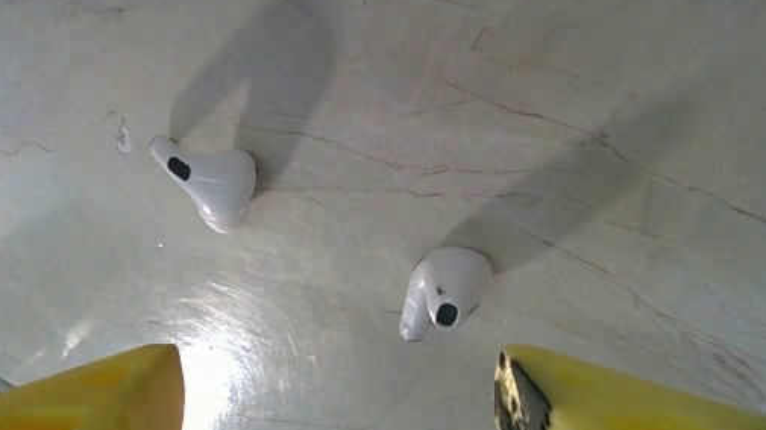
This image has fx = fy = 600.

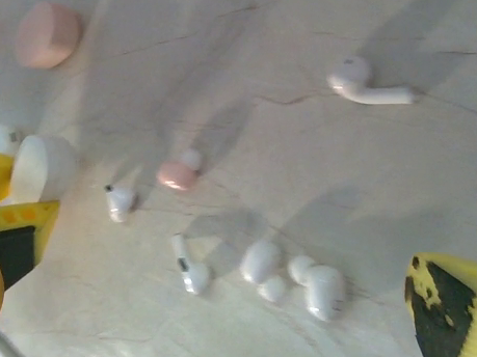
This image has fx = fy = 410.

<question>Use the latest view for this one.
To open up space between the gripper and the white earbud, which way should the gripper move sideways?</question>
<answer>Left.</answer>
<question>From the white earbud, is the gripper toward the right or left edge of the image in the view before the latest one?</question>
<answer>Right.</answer>
